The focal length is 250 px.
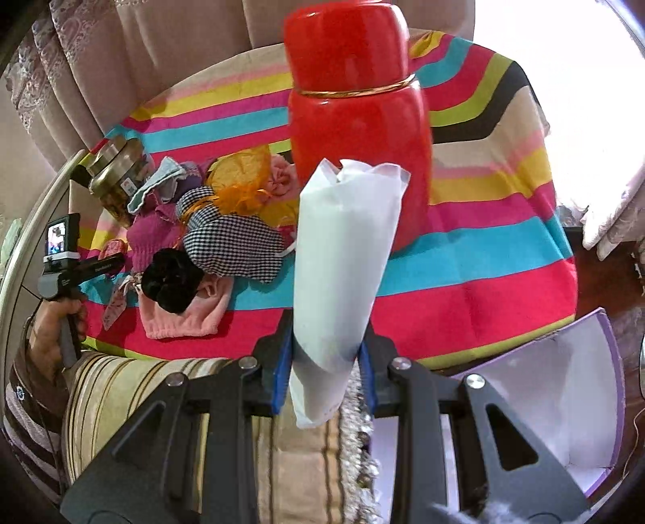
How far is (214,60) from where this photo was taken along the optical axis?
426mm

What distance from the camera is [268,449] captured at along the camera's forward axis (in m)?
0.118

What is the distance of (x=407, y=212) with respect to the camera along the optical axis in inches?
8.19

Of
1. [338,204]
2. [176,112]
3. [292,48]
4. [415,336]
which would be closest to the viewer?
[338,204]

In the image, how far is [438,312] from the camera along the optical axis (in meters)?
0.212

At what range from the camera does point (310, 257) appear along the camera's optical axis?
0.087 meters

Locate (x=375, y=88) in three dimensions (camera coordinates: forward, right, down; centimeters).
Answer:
(13.2, 3.2, -10.5)

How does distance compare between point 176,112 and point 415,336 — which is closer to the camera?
point 415,336

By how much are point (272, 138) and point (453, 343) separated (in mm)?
448

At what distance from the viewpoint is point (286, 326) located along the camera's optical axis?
0.346 ft

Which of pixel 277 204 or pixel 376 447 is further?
pixel 277 204

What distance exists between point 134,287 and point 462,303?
414mm

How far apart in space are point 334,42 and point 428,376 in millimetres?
175

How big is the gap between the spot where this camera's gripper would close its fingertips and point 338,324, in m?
0.039

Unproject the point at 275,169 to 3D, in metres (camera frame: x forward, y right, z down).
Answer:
(0.321, -0.068, -0.112)

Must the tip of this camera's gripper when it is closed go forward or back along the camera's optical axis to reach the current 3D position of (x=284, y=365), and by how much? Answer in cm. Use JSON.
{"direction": "back", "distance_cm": 4.5}

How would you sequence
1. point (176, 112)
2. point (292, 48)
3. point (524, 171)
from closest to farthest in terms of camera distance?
point (292, 48) < point (524, 171) < point (176, 112)

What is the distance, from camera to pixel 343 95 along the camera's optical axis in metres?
0.138

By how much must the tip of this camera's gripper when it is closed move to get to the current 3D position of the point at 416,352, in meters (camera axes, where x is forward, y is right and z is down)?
(0.068, 0.079, 0.053)

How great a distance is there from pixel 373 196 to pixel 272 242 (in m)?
0.202

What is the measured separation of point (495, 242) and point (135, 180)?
0.542m

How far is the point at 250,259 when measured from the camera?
0.248m

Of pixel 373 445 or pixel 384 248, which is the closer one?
pixel 384 248

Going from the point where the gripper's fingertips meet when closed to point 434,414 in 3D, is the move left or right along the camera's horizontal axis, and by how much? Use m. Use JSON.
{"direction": "right", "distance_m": 0.029}

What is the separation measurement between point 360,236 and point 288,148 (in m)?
0.382

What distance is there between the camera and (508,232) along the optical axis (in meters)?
0.237

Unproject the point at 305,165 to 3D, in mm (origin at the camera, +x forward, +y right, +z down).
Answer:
(193, -17, -70)
